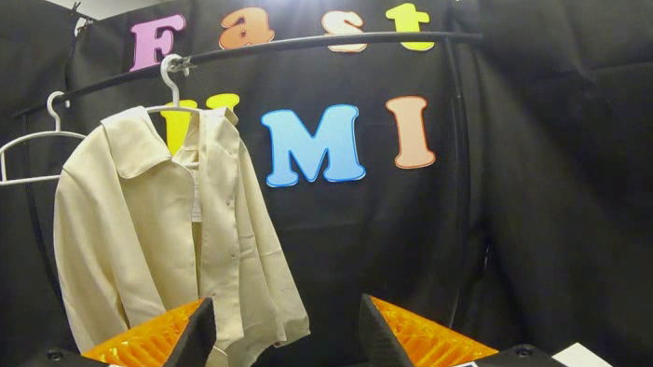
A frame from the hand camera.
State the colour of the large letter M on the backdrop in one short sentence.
The letter M is light blue.
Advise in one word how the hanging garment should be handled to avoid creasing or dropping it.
Gently
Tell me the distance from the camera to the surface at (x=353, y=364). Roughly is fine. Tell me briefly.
124 cm or so.
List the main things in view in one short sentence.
A garment on a hanger, an empty hanger, a clothes rail, colourful letters on a dark backdrop and two gripper fingers are in view.
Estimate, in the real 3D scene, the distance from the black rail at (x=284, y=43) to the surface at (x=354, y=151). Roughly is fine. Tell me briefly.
Somewhere around 69 cm.
